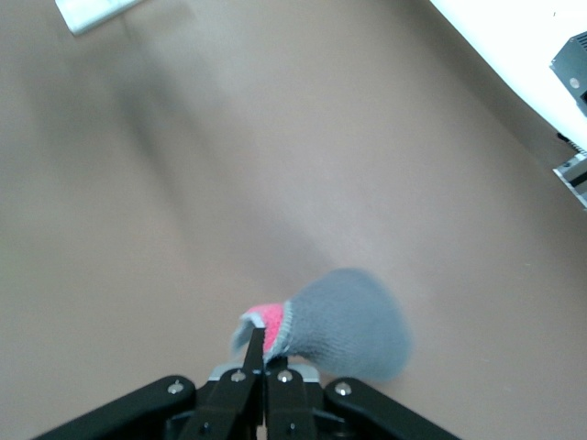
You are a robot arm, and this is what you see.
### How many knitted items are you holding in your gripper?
I'm holding one knitted item.

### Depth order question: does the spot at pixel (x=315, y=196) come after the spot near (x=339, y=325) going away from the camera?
yep

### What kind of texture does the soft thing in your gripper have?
A knitted, ribbed texture

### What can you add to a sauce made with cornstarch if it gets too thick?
A splash of water or stock

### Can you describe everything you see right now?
My black gripper is at the bottom of the view, holding a soft grey-blue knitted item with a pink patch, which looks like a sock. Behind it is a plain, brownish-grey surface with a blurry shadow on it. Parts of a white surface and some grey metal hardware show at the upper right, and the corner of a pale object is at the upper left.

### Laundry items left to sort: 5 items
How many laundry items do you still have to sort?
5 items

